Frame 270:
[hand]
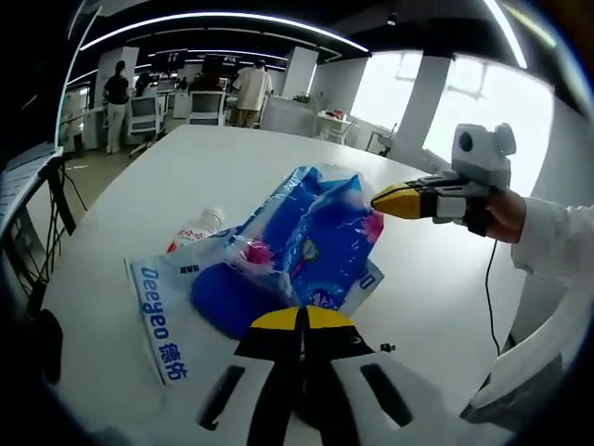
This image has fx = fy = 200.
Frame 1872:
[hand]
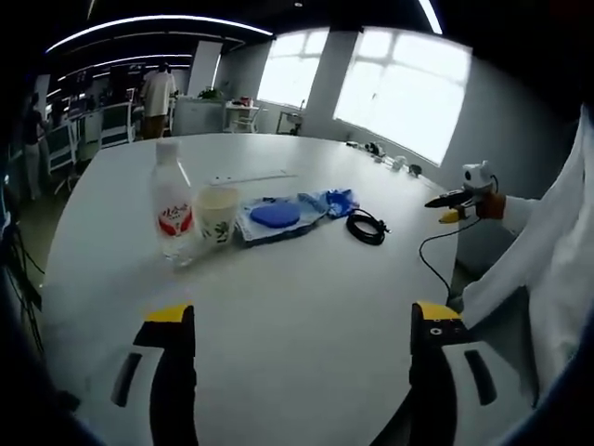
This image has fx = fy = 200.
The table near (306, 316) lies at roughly 0.24 meters from the camera.
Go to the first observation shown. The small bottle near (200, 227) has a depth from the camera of 0.21 meters.
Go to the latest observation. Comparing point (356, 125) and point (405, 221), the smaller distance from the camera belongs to point (405, 221).
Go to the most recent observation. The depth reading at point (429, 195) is 1.02 meters.
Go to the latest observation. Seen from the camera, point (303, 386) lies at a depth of 0.16 meters.
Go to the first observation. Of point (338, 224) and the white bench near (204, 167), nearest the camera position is point (338, 224).
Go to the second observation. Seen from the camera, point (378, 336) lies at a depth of 0.23 meters.
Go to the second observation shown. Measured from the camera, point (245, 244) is 0.32 meters away.
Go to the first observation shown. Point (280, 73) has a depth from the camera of 4.84 meters.
